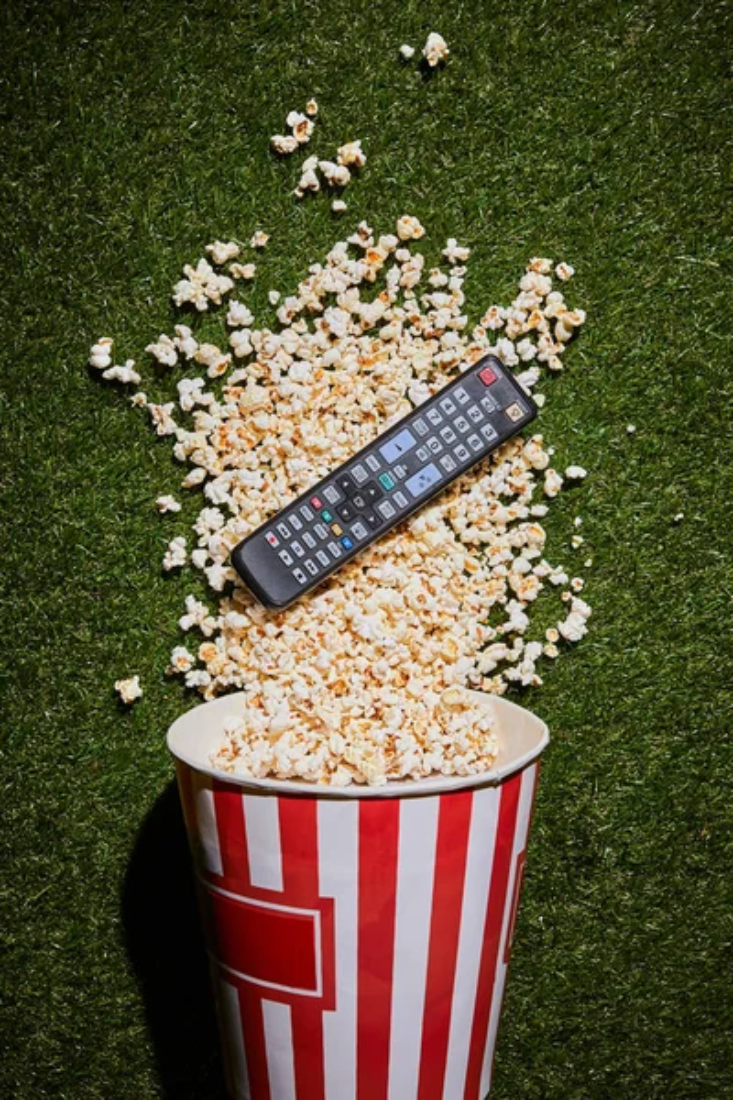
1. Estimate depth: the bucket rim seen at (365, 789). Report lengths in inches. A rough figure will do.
Approximately 30 inches.
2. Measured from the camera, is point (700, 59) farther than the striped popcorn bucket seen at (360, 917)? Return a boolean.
True
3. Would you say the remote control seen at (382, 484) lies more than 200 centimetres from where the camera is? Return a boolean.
False
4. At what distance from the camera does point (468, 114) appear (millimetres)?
Approximately 951 millimetres.
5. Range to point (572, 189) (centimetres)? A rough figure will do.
Approximately 96 centimetres.
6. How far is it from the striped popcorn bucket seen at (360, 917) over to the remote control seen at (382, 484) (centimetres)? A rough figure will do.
Approximately 25 centimetres.
